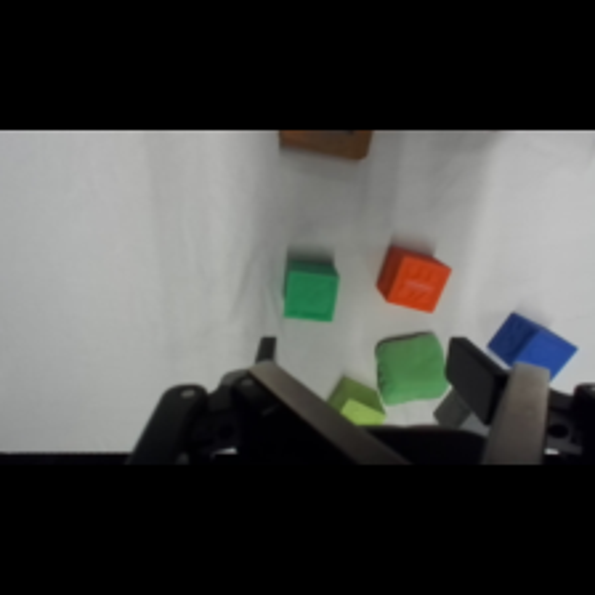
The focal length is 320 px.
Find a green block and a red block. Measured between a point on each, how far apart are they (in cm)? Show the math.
Green block: pixel (312, 288), depth ~ 35.0 cm
Red block: pixel (410, 280), depth ~ 34.4 cm
Difference across the image ~ 10.5 cm
Depth difference = 35.0 - 34.4 = 0.6 cm
Distance = sqrt(difference across the image**2 + depth difference**2) = sqrt(10.5**2 + 0.6**2) = 10.5 cm
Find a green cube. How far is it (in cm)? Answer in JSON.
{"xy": [362, 405], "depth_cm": 39.9}
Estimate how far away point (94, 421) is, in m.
0.468
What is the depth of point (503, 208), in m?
0.370
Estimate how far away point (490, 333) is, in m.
0.422
